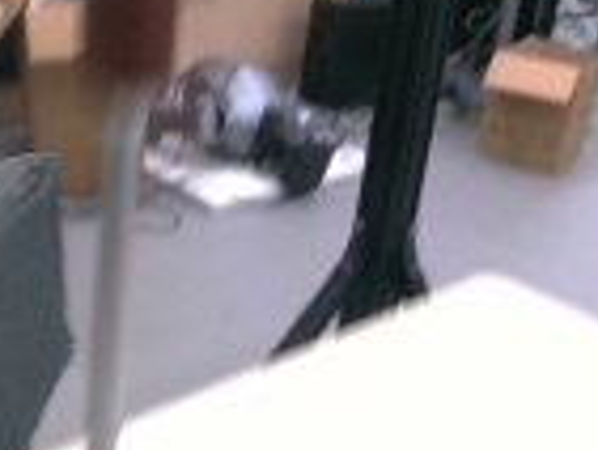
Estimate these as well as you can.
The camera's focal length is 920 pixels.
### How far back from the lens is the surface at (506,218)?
The surface at (506,218) sits about 271 centimeters away.

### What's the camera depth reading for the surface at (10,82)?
Roughly 275 centimeters from the viewpoint.

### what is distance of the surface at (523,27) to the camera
Its depth is about 399 centimeters.

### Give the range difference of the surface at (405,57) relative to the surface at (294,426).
Just about 88 centimeters.

